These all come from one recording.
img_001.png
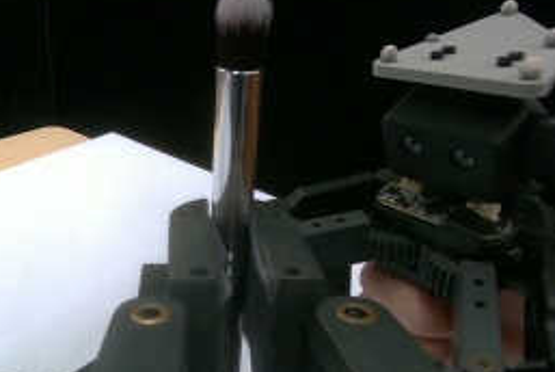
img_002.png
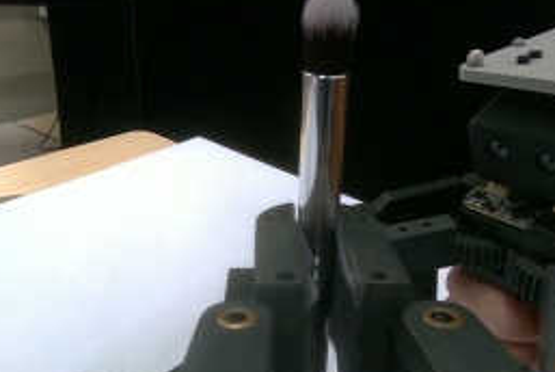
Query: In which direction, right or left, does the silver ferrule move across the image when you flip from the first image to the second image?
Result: right
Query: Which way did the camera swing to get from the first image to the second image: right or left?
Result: left
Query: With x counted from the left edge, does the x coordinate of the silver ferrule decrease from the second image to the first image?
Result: yes
